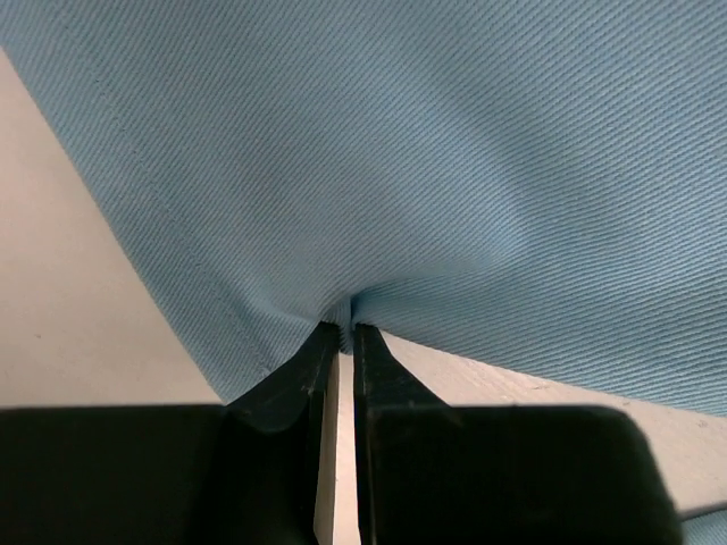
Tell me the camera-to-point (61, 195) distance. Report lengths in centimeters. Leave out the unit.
14.5
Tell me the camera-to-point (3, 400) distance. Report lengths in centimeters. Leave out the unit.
20.3
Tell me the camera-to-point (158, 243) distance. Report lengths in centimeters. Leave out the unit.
14.1
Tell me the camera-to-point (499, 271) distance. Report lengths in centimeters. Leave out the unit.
13.0
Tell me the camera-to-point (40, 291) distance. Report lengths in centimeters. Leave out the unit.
16.7
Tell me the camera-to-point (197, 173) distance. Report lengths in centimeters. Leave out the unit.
13.0
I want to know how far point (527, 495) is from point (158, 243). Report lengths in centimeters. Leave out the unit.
13.8
